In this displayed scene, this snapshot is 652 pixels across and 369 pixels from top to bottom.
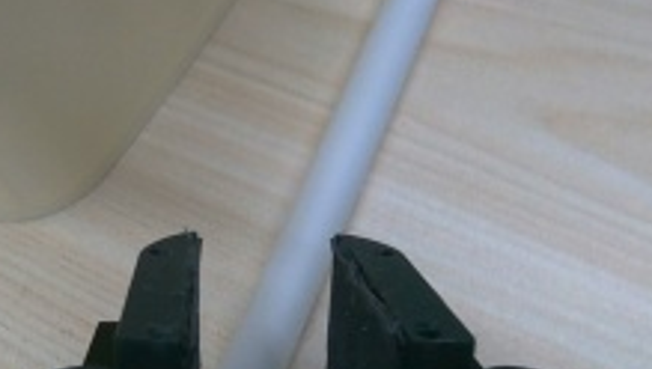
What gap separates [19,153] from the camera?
12.2 centimetres

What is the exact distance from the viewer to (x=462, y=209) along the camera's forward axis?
150mm

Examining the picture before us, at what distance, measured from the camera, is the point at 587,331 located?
0.138m

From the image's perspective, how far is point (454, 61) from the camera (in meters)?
0.173

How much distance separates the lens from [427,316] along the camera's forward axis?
0.259 ft

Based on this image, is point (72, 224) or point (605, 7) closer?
point (72, 224)

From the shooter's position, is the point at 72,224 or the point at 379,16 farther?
the point at 379,16

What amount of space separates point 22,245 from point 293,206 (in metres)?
0.063

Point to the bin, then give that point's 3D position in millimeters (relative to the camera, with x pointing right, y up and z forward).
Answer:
(25, 37), at (-50, 25, 104)

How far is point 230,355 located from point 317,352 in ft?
0.058

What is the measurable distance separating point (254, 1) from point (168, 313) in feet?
0.407

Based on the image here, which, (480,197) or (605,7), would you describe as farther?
(605,7)

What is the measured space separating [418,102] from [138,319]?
0.108m

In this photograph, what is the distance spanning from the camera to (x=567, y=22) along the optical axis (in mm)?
181

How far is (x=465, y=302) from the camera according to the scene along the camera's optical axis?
0.139 m

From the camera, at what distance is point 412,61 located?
0.558ft

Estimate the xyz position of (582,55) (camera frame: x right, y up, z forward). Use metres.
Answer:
(0.061, 0.031, 0.175)

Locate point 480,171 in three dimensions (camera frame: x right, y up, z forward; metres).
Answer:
(0.034, 0.003, 0.156)
